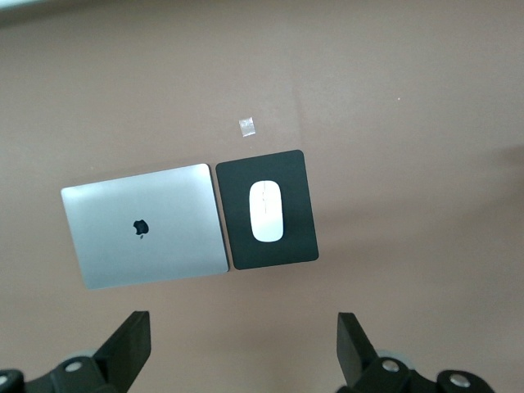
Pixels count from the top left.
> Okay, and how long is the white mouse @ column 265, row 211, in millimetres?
Roughly 111 mm.
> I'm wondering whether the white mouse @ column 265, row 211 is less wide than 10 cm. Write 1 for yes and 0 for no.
1
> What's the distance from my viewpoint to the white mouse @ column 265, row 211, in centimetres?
Maybe 57.4 cm.
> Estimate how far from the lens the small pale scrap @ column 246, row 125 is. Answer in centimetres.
I'd estimate 56.9 cm.
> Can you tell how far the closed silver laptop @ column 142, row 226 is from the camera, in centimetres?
Approximately 61.1 cm.
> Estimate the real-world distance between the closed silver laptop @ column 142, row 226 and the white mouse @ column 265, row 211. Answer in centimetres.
~24.2 cm
